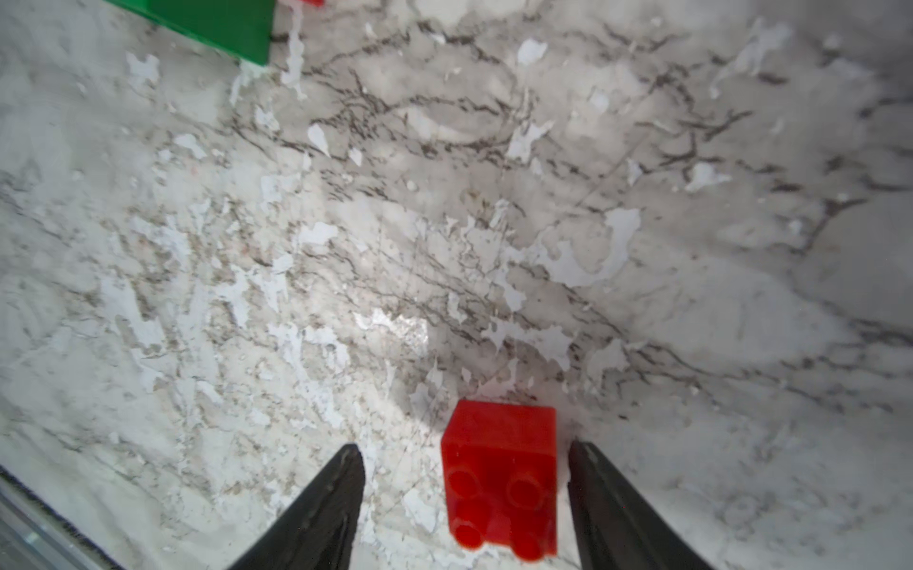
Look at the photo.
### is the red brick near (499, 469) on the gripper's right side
Yep

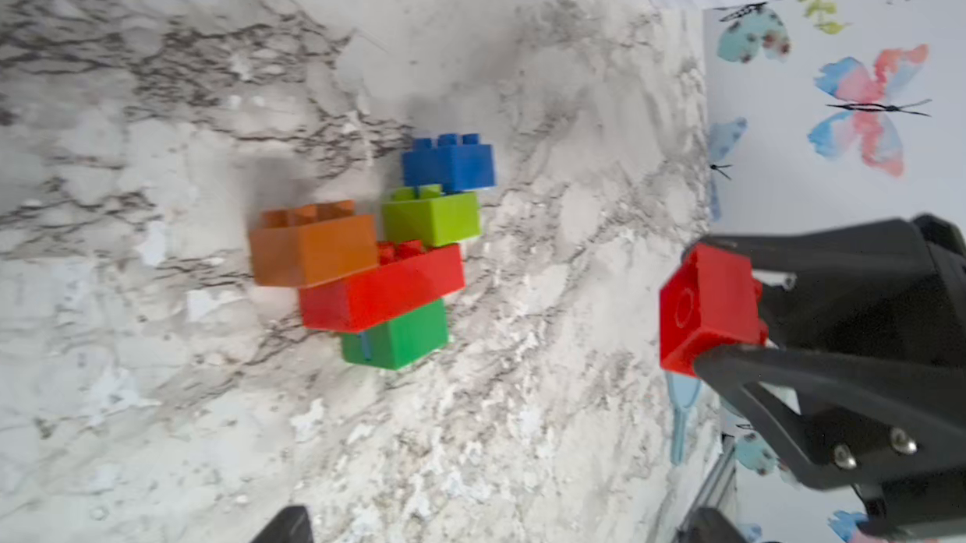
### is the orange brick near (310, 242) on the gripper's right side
Nope

